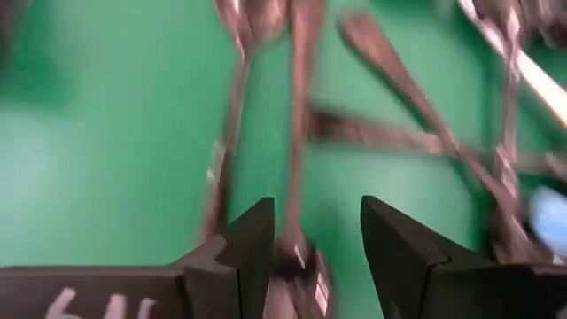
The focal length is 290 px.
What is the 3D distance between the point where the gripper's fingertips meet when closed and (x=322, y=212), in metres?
0.030

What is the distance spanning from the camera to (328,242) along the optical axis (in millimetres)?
136

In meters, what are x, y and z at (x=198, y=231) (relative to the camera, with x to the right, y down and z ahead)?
(-0.042, 0.034, 0.138)

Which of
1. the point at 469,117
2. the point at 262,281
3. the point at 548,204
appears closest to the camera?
the point at 262,281

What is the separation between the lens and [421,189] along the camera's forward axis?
0.137 m

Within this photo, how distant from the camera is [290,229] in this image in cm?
13.5

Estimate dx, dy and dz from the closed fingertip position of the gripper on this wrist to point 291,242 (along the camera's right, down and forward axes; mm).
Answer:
(-8, 19, 23)

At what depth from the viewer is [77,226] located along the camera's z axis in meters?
0.142

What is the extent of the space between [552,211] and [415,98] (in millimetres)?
72

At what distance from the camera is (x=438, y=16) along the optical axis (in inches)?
5.84

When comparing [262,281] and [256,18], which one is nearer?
[262,281]

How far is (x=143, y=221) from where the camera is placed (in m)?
0.141

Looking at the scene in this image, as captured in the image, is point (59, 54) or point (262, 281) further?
point (59, 54)

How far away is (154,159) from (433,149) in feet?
0.453

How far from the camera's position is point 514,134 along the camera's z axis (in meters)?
0.137

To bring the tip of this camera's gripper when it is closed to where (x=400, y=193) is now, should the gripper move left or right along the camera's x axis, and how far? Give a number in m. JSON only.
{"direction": "right", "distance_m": 0.044}

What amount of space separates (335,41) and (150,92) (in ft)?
0.330

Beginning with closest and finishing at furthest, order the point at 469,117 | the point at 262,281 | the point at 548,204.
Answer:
the point at 262,281 < the point at 548,204 < the point at 469,117

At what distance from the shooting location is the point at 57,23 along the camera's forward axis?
15.9cm

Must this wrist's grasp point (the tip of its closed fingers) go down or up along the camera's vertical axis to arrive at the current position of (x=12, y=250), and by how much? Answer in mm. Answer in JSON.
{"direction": "down", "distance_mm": 26}

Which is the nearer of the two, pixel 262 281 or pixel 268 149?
pixel 262 281

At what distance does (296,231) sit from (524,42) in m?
0.144

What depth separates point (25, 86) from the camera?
154mm

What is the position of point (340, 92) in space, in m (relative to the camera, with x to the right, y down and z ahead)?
(0.028, -0.034, 0.145)

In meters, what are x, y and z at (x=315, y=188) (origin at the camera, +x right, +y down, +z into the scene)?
(0.014, 0.013, 0.139)

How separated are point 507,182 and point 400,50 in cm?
8.0

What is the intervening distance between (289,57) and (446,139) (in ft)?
0.289
